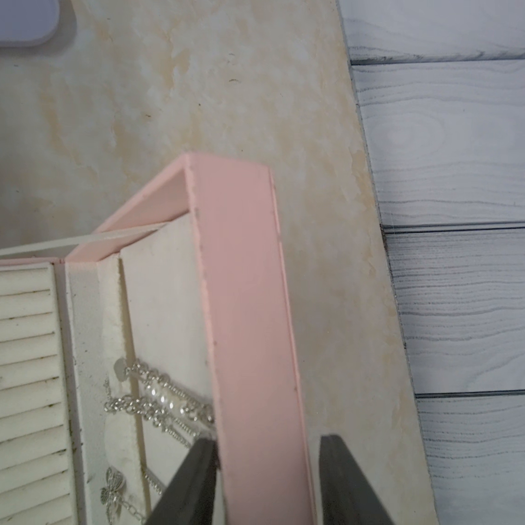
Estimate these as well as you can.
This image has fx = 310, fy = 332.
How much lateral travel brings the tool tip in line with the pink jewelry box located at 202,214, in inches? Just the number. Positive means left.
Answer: 0.7
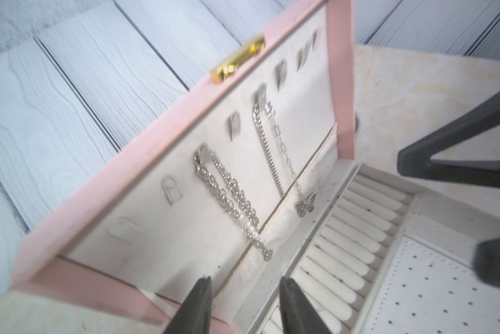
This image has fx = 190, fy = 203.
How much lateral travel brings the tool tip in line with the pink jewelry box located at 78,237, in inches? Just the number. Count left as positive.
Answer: 2.5
